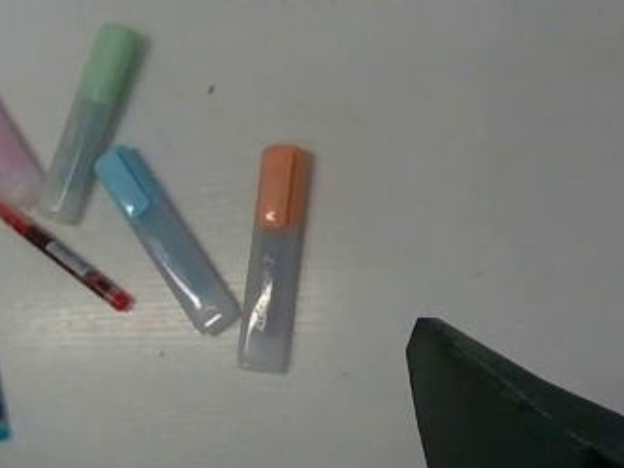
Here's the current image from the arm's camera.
Before I go further, how long is the highlighters at <173, 247>?
11.9 cm

Give your best guess for how wide the highlighters at <173, 247> is.
2.7 cm

What's the depth to the highlighters at <173, 247>?
39.9 cm

